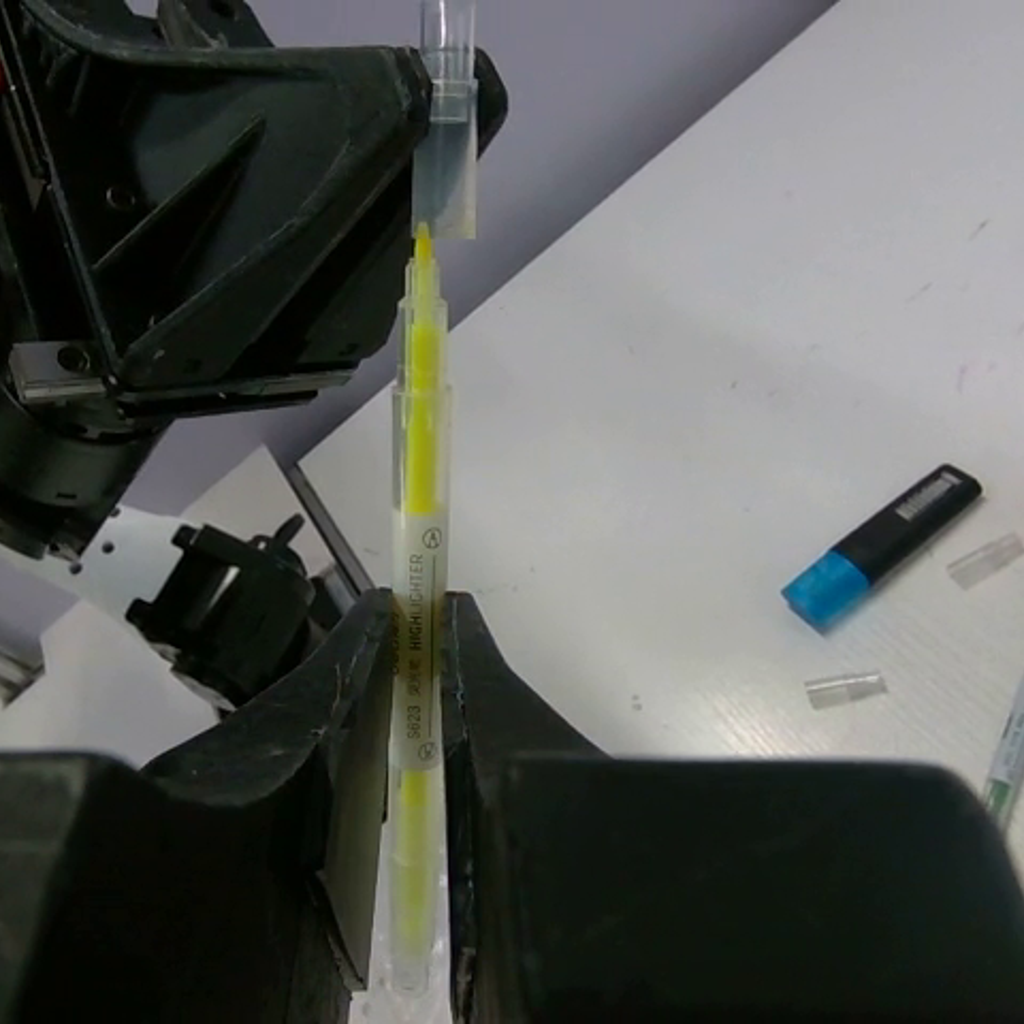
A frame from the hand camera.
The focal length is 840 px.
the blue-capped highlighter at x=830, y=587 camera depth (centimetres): 40
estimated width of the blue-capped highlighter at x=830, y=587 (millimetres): 25
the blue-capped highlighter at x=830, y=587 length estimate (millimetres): 106
